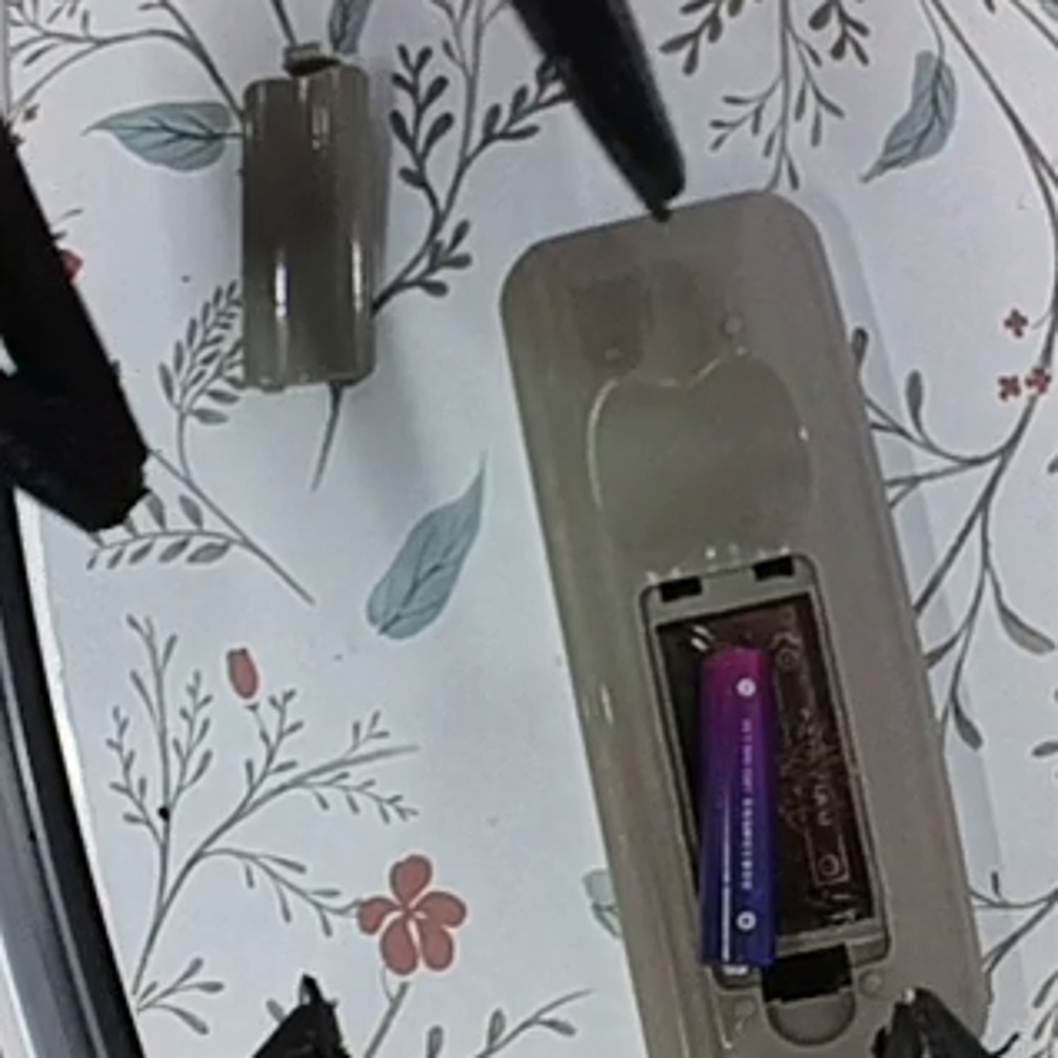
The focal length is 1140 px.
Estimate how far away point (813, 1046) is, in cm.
13.7
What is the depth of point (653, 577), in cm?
15.1
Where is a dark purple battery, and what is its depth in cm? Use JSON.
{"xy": [736, 800], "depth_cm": 14.2}
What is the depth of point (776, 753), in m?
0.146
